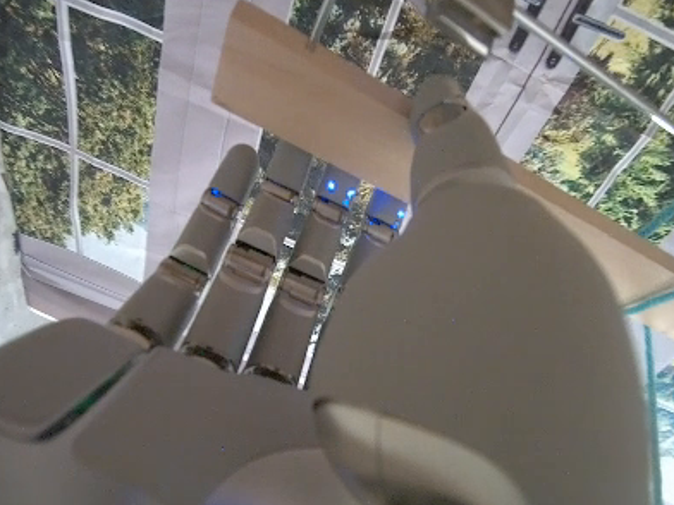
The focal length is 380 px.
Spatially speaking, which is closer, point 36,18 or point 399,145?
point 399,145

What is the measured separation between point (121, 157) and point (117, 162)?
0.039 ft

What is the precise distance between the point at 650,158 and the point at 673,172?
0.04 meters

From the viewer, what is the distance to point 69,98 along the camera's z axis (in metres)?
0.55

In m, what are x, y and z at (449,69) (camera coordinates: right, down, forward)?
(0.132, -0.199, 0.480)

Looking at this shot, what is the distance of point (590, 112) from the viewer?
0.49 metres

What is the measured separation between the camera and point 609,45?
455mm

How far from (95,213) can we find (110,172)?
88mm

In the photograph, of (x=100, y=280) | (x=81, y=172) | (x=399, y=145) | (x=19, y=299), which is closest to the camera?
(x=399, y=145)

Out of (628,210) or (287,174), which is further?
(628,210)

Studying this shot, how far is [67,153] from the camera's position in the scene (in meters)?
0.59

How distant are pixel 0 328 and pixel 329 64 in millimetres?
1052

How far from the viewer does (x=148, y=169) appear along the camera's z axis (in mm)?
590

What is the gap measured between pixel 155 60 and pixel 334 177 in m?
0.49

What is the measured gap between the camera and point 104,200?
0.62 m

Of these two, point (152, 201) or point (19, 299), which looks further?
point (19, 299)

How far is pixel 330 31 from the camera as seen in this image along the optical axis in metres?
0.48

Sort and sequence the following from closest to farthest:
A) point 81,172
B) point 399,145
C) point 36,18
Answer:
point 399,145
point 36,18
point 81,172

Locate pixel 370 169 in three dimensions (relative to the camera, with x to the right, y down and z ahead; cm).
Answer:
(1.1, -2.6, 13.6)

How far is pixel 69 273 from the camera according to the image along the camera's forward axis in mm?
723

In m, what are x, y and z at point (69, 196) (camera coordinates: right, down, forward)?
(-0.453, -0.087, 0.629)

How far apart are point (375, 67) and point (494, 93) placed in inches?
5.72

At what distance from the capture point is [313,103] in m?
0.12
